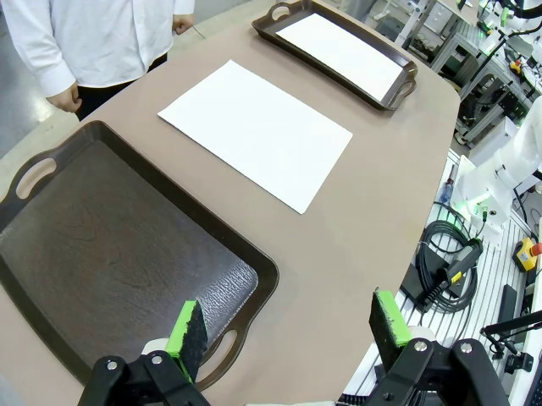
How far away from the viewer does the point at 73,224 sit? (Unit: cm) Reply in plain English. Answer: From the viewpoint of this photo, the point at 73,224 is 37.6 centimeters away.
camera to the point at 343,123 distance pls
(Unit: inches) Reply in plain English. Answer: From the lens, the point at 343,123 is about 22.9 inches away.
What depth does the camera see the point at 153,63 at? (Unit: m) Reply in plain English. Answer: The point at 153,63 appears at a camera distance of 0.725 meters.
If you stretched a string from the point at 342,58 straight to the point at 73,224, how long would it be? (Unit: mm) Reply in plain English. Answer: The segment joining the point at 342,58 and the point at 73,224 has a length of 667 millimeters.
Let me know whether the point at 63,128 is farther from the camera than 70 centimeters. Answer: Yes.
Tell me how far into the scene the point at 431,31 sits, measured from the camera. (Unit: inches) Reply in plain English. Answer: The distance between the lens and the point at 431,31 is 108.7 inches.
